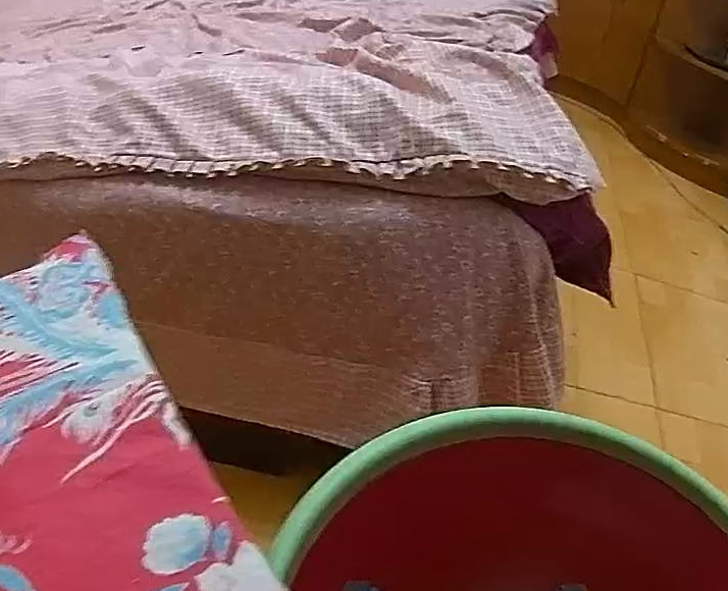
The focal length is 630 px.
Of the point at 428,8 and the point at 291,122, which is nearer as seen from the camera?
the point at 291,122

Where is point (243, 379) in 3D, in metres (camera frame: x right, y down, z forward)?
(-0.142, 0.093, 0.719)

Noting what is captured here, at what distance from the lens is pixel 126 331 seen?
0.942ft

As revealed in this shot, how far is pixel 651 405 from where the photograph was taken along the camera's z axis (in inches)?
42.40

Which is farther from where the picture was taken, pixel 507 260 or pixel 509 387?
pixel 509 387

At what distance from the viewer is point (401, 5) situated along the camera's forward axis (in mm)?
1259

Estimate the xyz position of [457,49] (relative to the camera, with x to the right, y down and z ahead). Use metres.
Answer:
(0.105, -0.320, 0.757)

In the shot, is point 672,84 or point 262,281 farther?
point 672,84

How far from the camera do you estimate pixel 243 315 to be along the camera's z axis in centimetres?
68.2

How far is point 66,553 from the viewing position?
0.190 metres

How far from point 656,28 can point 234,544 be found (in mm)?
2613

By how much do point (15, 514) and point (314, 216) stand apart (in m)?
0.463

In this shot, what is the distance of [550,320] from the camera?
69.4 centimetres

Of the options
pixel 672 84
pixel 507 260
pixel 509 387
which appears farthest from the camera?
pixel 672 84

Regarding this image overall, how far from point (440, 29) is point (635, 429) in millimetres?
808

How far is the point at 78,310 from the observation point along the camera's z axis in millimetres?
299

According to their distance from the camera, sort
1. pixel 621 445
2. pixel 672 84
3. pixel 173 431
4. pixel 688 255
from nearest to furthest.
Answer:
pixel 173 431 < pixel 621 445 < pixel 688 255 < pixel 672 84

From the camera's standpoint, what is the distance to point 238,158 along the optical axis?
2.120 feet

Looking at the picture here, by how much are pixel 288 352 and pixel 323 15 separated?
2.481 feet

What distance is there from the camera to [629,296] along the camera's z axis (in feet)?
4.534

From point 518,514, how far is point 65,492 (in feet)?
0.722

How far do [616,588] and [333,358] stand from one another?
431 mm

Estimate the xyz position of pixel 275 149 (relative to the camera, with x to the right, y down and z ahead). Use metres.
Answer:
(-0.094, -0.155, 0.643)
